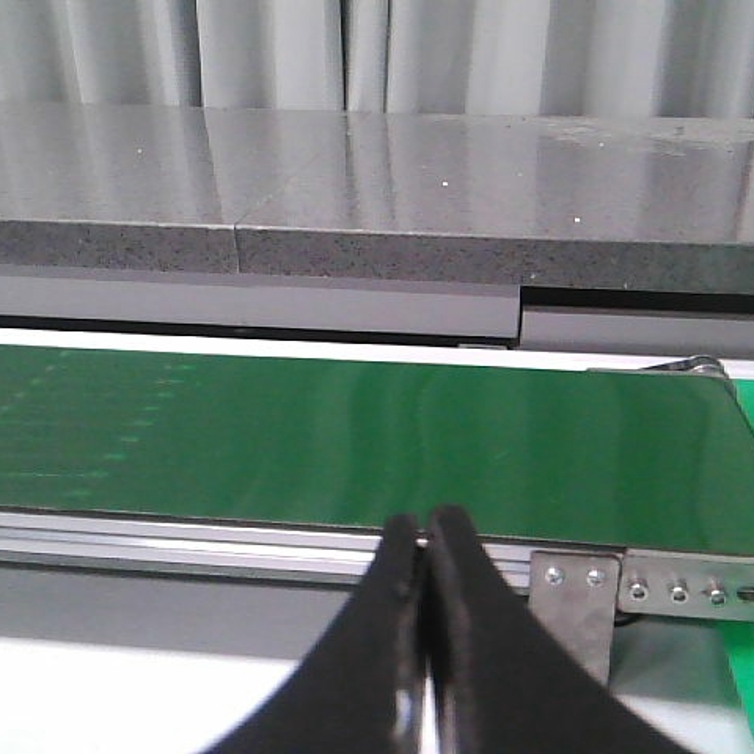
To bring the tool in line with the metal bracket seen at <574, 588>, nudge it right.
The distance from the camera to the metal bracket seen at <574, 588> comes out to 11.9 inches.
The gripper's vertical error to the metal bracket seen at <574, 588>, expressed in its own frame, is 4.7 inches down.
